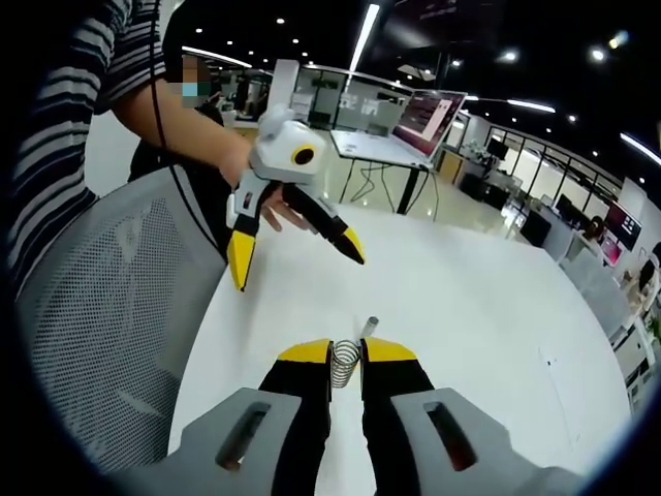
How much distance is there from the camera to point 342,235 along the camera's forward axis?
269 millimetres

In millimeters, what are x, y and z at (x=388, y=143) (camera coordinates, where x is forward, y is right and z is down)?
(720, 182, -371)

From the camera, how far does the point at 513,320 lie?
0.324 metres

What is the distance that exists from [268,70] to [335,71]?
170.8cm

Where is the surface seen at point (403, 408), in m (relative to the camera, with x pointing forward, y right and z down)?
(0.048, 0.019, 0.047)

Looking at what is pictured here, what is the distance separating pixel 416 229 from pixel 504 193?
16.579ft

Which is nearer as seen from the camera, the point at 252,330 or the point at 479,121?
the point at 252,330

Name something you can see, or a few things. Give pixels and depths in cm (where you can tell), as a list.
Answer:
- pin (371, 327): 21.7 cm
- grey mesh chair (104, 331)
- spring (346, 362): 11.2 cm

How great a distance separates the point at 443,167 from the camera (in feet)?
15.001

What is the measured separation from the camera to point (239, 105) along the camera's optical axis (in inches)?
160.26

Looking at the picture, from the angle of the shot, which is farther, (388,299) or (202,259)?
(388,299)

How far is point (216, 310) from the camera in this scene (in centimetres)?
24.8

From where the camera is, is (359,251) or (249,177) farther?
(359,251)

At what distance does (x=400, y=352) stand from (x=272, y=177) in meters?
0.213

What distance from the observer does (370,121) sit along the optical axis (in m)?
4.833

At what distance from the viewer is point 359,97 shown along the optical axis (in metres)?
4.569

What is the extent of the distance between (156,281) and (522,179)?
20.794 ft

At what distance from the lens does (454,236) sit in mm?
579
